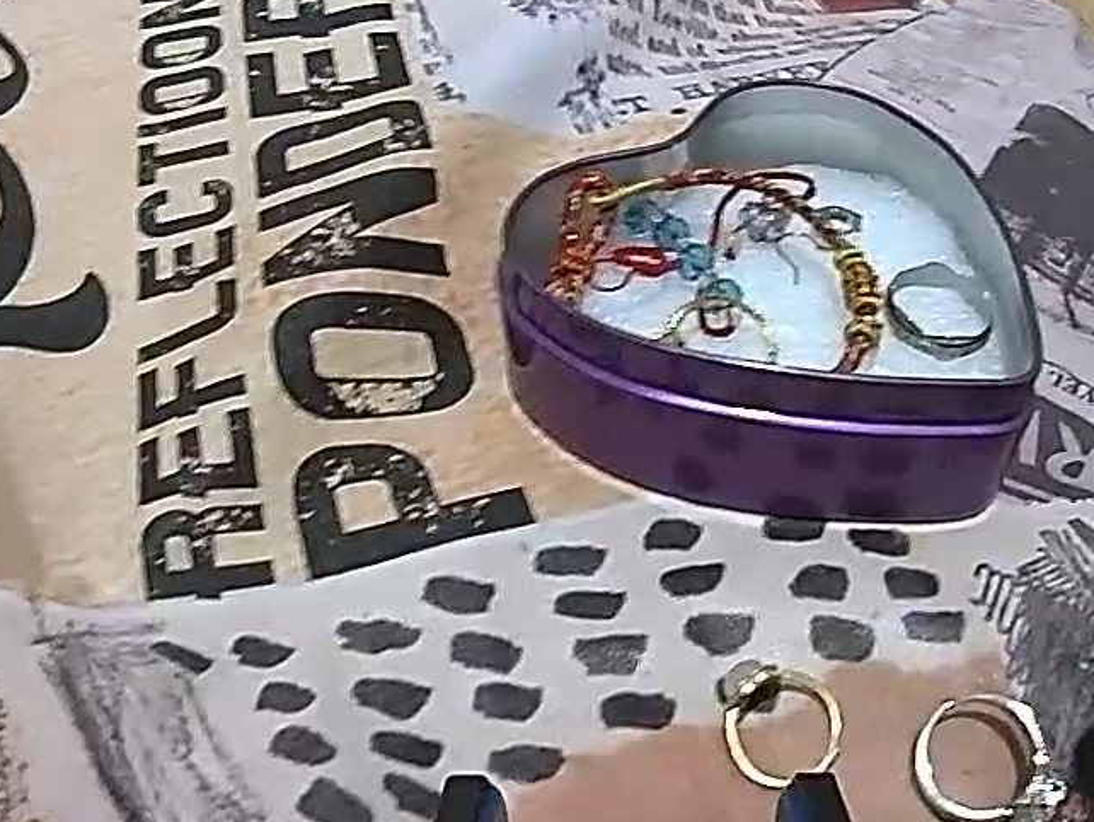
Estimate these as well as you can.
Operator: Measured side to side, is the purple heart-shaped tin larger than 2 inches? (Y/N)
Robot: Y
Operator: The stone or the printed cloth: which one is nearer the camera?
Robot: the stone
